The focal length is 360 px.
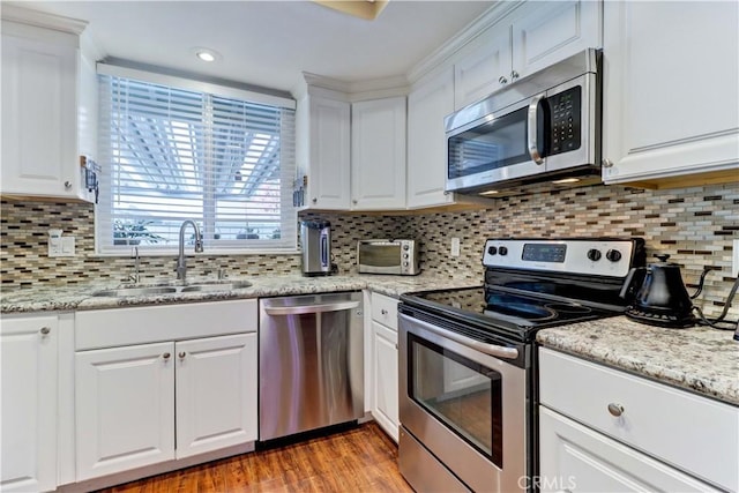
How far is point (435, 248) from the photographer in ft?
8.31

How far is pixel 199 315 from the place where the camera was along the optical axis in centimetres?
174

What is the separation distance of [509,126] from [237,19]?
4.54ft

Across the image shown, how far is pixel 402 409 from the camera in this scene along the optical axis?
67.1 inches

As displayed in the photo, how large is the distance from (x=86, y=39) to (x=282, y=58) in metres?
0.99

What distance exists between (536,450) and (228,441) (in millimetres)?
1478

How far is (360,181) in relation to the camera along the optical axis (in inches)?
96.0

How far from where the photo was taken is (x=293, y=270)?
2588 millimetres

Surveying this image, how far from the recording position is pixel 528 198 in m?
1.87

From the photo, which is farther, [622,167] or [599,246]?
[599,246]

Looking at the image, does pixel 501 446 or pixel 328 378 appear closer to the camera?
pixel 501 446

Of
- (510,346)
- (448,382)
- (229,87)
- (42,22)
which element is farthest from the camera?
(229,87)

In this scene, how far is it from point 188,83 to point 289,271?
4.58 feet

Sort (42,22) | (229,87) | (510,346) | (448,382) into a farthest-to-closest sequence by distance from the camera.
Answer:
(229,87) > (42,22) > (448,382) > (510,346)

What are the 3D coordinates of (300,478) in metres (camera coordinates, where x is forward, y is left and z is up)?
(1.70, 0.33, -1.11)

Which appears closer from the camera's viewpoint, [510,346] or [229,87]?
[510,346]

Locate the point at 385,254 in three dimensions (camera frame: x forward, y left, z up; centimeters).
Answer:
(251, -11, -6)

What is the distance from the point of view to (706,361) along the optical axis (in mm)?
798

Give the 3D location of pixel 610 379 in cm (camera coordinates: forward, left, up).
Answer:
(88, -59, -33)

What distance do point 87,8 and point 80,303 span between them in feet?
4.45

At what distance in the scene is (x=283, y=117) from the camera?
2637 mm

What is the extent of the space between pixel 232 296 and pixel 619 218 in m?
1.78

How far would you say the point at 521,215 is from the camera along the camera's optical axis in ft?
6.26
